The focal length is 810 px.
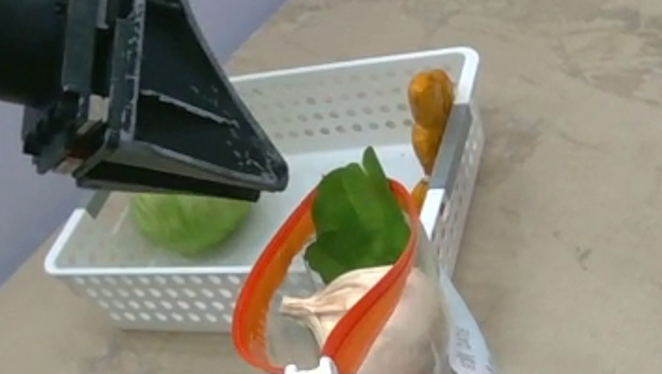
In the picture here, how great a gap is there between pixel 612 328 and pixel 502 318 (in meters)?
0.068

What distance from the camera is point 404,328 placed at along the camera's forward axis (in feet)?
0.687

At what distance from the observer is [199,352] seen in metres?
0.590

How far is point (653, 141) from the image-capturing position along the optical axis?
57.7cm

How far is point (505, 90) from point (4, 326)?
474 millimetres

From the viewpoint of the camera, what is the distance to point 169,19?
32.4 centimetres

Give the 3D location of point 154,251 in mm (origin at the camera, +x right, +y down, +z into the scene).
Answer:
(-147, 54, 674)

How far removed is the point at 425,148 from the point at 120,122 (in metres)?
0.267

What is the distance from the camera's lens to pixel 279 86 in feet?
2.198

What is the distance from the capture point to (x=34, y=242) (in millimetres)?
787

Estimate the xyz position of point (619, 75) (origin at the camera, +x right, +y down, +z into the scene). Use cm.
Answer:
(22.6, -8.6, 64.2)

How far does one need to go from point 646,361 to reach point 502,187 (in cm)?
18.2

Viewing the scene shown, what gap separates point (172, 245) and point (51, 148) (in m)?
0.318

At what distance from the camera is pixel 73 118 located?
0.963 feet

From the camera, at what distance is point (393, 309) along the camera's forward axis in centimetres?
20.7

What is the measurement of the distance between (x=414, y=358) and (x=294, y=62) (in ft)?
2.130

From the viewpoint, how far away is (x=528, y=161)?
609 millimetres

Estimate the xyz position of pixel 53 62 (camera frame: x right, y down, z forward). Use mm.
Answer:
(-101, -45, 298)

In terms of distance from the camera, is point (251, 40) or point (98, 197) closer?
point (98, 197)
